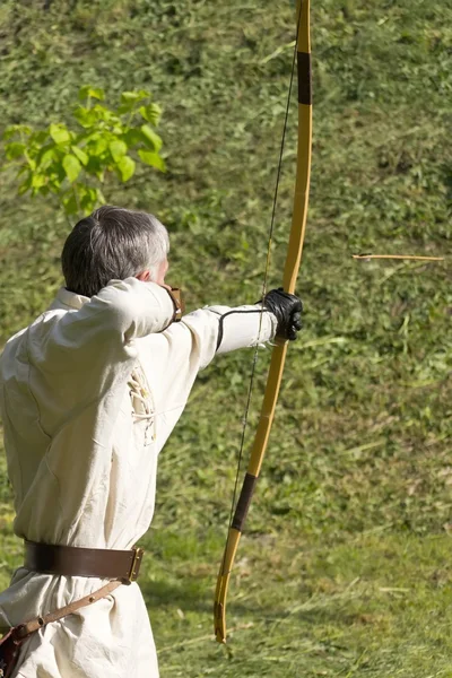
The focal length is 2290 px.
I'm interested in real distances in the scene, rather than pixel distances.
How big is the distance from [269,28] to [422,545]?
764cm

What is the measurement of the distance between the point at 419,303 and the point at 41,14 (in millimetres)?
6572

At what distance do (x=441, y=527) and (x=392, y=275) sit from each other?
3.18 meters

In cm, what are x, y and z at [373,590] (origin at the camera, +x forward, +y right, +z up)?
(1036, 67, -114)

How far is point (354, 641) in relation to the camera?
914 cm

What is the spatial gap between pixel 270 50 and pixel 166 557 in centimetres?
719

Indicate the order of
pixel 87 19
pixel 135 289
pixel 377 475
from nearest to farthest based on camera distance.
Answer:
pixel 135 289
pixel 377 475
pixel 87 19

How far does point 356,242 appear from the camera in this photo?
14937mm

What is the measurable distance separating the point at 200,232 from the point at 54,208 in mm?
1501

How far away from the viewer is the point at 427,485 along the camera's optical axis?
1227cm

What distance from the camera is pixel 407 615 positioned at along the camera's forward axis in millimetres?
9672

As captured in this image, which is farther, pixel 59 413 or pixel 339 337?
pixel 339 337

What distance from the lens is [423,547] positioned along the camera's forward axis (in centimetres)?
1126

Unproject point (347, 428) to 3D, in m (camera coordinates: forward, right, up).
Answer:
(13.09, 0.70, -0.51)

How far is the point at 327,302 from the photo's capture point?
47.2 feet

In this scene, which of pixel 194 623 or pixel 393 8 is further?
pixel 393 8

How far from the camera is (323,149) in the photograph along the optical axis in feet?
53.1

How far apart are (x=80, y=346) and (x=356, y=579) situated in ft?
20.5

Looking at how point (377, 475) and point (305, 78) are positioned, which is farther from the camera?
point (377, 475)

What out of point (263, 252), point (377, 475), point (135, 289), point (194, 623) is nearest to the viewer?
point (135, 289)

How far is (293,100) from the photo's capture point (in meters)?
18.1

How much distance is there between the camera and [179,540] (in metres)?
11.8

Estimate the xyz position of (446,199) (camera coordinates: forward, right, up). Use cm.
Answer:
(1534, 148, 94)
